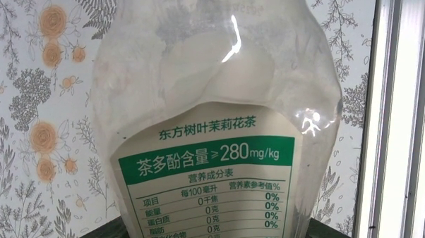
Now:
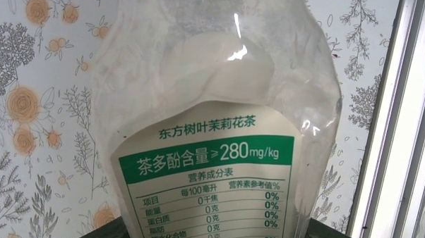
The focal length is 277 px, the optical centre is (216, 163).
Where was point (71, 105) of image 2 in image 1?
[83, 134]
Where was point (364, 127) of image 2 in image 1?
[357, 126]
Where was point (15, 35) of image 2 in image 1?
[35, 78]
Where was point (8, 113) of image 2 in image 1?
[32, 146]
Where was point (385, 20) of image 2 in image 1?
[364, 21]
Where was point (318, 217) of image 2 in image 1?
[322, 220]
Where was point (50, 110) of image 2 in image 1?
[66, 140]
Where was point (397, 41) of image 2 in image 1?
[379, 40]
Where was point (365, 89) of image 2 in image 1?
[353, 88]
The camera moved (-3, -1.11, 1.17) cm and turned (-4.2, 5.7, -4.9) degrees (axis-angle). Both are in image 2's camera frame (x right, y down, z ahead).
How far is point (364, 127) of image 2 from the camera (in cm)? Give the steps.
In image 1: (357, 126)
Lens distortion: small
With the camera's turn undone = (357, 126) rotated by (4.2, -5.7, 4.9) degrees = (329, 118)
Shift in x = 329 - 364 = -35 px
Pixels from centre = 329 - 216 = 113 px
Depth = (focal length * move right - pixels from centre * move ahead) / shift = (277 * (-3) - 113 * 1.17) / (-35) = (-831 - 132.21) / (-35) = -963.21 / (-35) = 27.5 cm
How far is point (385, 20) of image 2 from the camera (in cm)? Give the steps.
In image 1: (364, 21)
Lens distortion: small
With the camera's turn undone = (364, 21) rotated by (4.2, -5.7, 4.9) degrees = (347, 14)
Shift in x = 347 - 385 = -38 px
Pixels from centre = 347 - 216 = 131 px
Depth = (focal length * move right - pixels from centre * move ahead) / shift = (277 * (-3) - 131 * 1.17) / (-38) = (-831 - 153.27) / (-38) = -984.27 / (-38) = 25.9 cm
